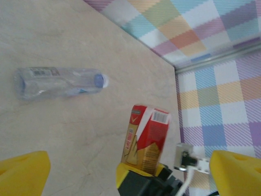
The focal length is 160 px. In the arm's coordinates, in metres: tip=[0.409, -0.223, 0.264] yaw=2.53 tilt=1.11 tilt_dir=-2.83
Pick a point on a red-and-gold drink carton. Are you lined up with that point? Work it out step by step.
Red-and-gold drink carton: pixel (147, 138)
Going straight down, the gripper lands at: (4, 158)
Error right in the image: about 0.156 m
Error up in the image: about 0.029 m
Image right, in the arm's axes = (cos(yaw), sin(yaw)) = (cos(2.53), sin(2.53)) = (-0.819, 0.574)
Image up, in the arm's axes = (-sin(yaw), cos(yaw)) = (-0.574, -0.819)
Move = error right * image right + error up * image up = 0.156 * (-0.819, 0.574) + 0.029 * (-0.574, -0.819) = (-0.144, 0.066) m
Target = tip + move = (0.409, -0.223) + (-0.144, 0.066) = (0.265, -0.157) m
Distance to move = sqrt((-0.144)^2 + 0.066^2) = 0.158 m
Lined up (within 0.02 m)? 0.158 >= 0.02, so no
